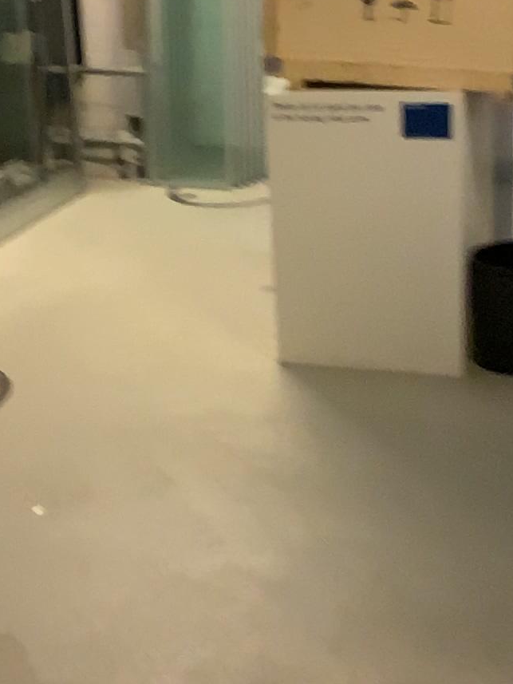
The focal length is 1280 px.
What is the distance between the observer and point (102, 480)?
11.1ft

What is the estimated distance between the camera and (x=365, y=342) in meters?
3.98

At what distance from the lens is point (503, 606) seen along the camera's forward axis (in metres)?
2.73

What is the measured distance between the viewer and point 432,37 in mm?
3629

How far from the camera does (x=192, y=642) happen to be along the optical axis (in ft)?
8.71

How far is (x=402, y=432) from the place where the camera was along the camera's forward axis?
3591 mm

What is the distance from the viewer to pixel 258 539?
9.96ft

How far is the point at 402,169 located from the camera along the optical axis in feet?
12.5
